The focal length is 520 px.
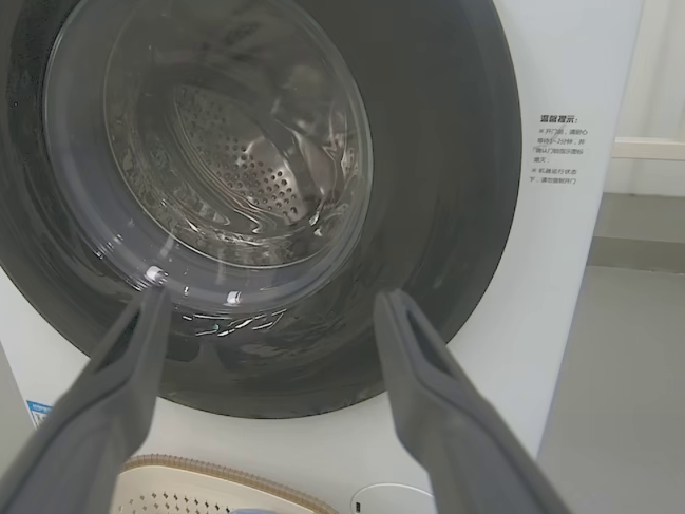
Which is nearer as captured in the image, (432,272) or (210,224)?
(432,272)

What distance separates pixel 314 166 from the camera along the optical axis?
0.409 meters

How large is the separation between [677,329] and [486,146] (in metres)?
0.817

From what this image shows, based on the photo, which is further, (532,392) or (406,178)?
(532,392)

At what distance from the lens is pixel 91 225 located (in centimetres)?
44.8

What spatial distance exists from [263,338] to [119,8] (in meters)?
0.288

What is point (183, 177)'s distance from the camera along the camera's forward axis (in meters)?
0.443

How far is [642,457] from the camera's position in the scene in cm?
72.3

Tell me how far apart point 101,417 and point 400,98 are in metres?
0.291

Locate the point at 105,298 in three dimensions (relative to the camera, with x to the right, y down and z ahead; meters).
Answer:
(-0.217, 0.039, 0.452)

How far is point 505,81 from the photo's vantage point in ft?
0.971

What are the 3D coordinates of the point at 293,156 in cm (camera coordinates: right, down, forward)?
(-3.9, -8.0, 41.2)

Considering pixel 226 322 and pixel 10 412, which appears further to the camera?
pixel 10 412

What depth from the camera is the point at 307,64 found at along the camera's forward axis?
1.187 feet

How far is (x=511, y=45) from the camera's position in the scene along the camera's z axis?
0.319 m

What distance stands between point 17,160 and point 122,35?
147 mm

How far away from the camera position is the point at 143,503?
0.528m

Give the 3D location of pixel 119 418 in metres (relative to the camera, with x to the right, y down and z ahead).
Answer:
(-0.031, 0.023, 0.071)

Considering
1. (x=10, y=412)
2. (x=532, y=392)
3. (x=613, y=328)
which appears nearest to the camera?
(x=532, y=392)

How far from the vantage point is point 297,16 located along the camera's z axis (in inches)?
13.02

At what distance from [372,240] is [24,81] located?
0.306 meters

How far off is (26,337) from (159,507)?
0.230 metres

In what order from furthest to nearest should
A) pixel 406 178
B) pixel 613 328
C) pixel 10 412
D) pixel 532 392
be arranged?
1. pixel 613 328
2. pixel 10 412
3. pixel 532 392
4. pixel 406 178
